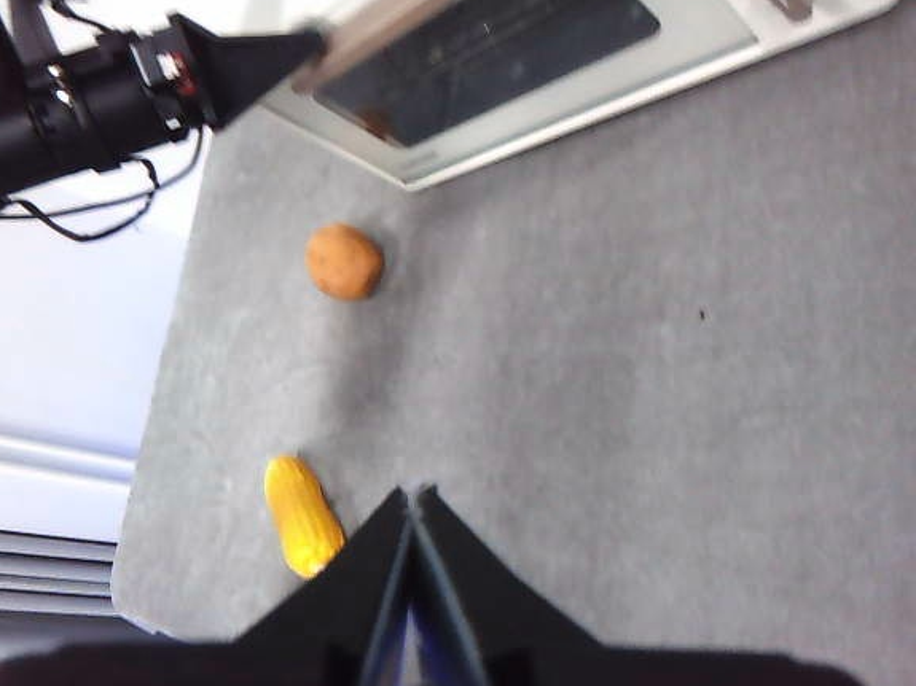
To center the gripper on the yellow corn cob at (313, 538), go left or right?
left

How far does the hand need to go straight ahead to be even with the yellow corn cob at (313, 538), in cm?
36 cm

